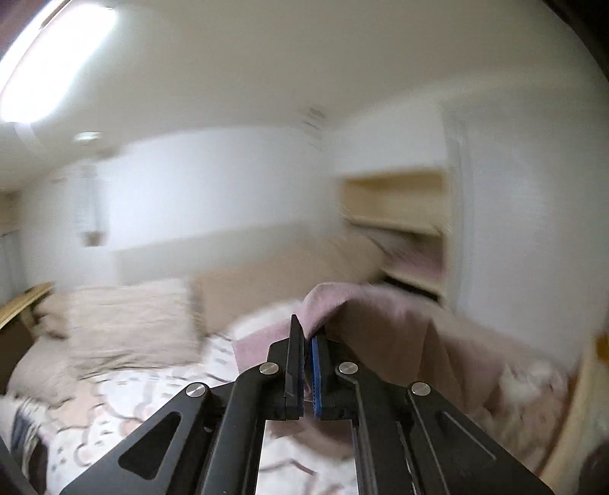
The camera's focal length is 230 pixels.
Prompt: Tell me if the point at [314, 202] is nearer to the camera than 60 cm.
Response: No

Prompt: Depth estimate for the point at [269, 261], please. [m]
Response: 1.215 m

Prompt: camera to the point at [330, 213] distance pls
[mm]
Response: 1472 mm

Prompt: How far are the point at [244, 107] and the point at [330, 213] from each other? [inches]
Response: 32.8 in

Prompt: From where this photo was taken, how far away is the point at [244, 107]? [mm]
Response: 909 mm

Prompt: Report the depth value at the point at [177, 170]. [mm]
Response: 1052 mm

